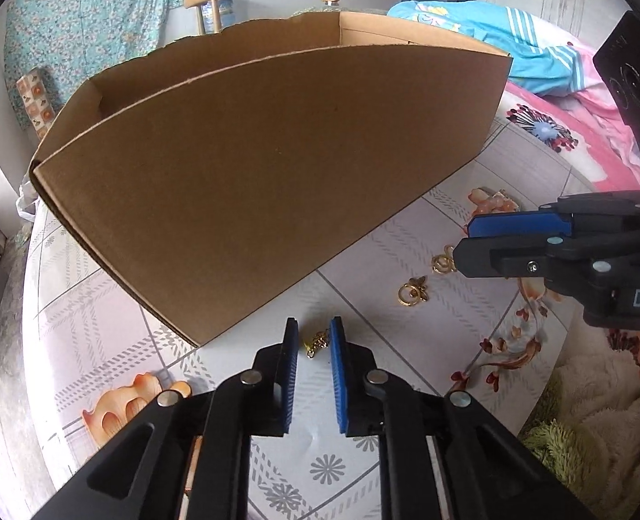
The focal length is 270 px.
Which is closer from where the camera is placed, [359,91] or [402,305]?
[359,91]

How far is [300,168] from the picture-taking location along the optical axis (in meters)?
0.085

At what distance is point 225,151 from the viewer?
0.062 meters

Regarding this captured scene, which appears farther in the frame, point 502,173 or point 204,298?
point 502,173

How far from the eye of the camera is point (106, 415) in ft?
0.299

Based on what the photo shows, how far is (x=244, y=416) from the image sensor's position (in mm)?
62

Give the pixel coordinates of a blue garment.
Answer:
(466, 29)

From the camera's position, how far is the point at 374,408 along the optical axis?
2.71 inches

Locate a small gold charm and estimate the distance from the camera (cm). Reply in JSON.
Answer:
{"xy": [316, 341], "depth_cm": 12.6}

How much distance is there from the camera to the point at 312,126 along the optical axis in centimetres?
7.4

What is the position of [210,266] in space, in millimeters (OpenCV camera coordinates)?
(-38, 2, 88)

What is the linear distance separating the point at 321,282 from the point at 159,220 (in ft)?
0.313

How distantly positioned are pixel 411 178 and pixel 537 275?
9.3cm

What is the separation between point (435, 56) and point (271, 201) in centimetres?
8.9

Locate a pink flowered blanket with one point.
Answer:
[576,124]

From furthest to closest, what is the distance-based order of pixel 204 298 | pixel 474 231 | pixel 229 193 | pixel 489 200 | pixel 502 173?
pixel 502 173
pixel 489 200
pixel 474 231
pixel 204 298
pixel 229 193

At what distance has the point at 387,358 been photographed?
120 millimetres

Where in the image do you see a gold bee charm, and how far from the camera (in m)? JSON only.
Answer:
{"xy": [412, 290], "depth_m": 0.140}

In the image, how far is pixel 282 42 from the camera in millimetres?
221

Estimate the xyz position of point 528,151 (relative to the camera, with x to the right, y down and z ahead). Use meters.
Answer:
(0.235, -0.122, 0.218)

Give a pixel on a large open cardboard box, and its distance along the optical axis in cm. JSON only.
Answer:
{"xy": [268, 177], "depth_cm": 7.8}

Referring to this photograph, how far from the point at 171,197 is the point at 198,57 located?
22.4 centimetres
